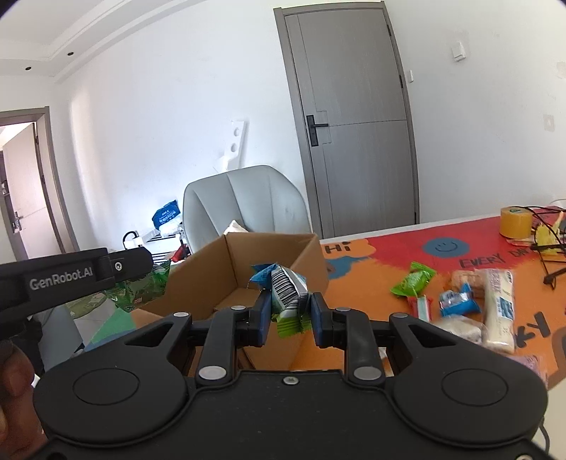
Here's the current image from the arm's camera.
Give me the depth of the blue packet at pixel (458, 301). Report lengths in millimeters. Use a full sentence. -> The blue packet at pixel (458, 301) lies at roughly 249 millimeters from the camera.
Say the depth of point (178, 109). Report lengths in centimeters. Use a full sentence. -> The range from the camera to point (178, 109) is 171.3 centimeters.
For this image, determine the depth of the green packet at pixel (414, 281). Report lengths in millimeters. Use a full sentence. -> The green packet at pixel (414, 281) lies at roughly 309 millimeters from the camera.
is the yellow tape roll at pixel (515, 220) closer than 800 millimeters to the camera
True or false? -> true
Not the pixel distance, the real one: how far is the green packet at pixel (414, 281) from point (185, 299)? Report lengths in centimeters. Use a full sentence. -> distance from the green packet at pixel (414, 281) to point (185, 299) is roughly 28.9 centimeters
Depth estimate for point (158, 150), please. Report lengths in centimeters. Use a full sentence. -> The distance between the lens and point (158, 150) is 182.8 centimeters.
